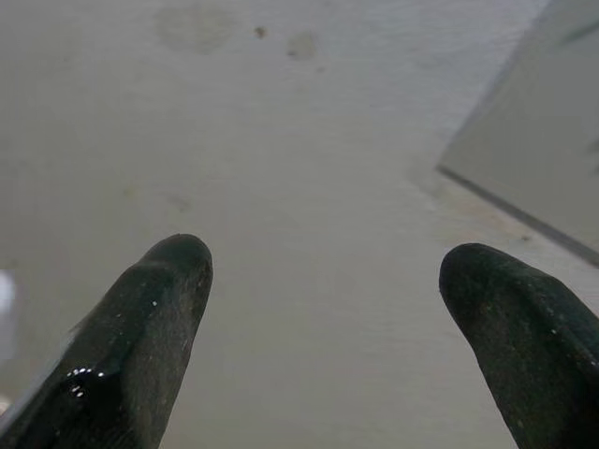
camera to the point at (197,212) distance pls 41.9 cm
Using depth, how far is the point at (506,60) from the point at (540,416)? 28.0 cm
Between the point at (564,58) and the point at (540,416), which is at greater depth? the point at (564,58)
closest to cam between the point at (506,60) and the point at (558,346)? the point at (558,346)
What distance separates the point at (314,381) from the camera? 44.4 cm
How far from the camera would you say the point at (515,23) is? 26.8 cm
Can you estimate how far the point at (564,58) is from the point at (558,346)? 27.9 cm
How far is the point at (197,212) located from the point at (515,23)? 33.3 cm
